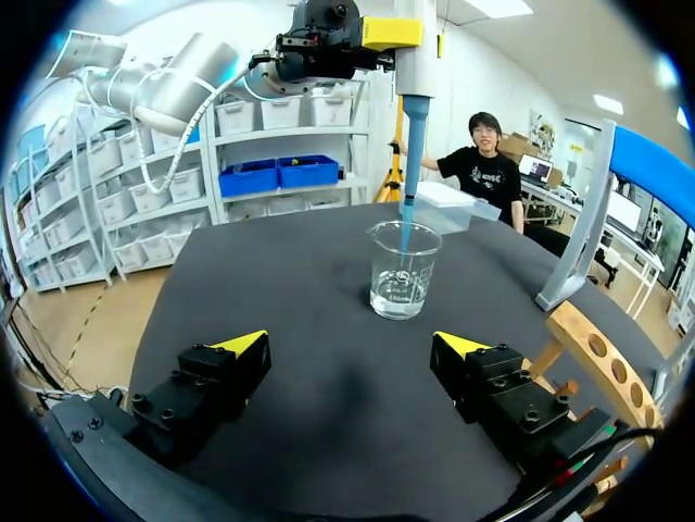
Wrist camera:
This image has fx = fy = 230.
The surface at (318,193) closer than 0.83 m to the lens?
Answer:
no
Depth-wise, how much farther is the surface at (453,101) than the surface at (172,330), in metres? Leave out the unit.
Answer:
1.878
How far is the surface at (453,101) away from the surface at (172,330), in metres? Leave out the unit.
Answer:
2.989
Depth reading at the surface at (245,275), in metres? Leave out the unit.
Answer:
0.278
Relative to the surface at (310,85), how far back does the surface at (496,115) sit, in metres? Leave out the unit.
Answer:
2.090
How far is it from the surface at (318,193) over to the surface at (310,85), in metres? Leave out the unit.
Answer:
1.782
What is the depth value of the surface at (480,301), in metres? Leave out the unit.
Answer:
0.239
